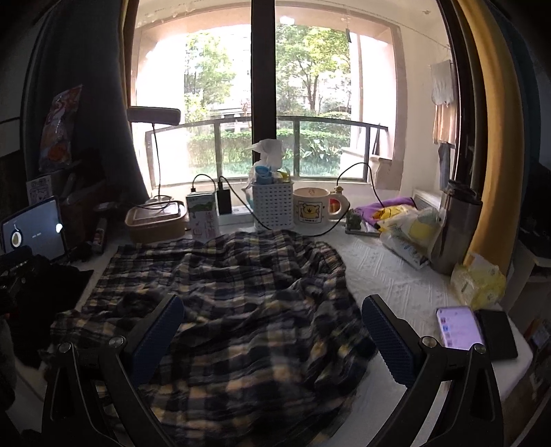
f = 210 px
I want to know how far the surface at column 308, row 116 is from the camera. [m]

1.76

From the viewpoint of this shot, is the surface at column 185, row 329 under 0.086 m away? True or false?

false

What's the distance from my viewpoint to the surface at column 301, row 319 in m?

0.22

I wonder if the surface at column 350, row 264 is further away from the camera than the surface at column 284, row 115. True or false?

false

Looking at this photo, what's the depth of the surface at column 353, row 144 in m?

1.91

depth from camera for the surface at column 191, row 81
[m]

1.47

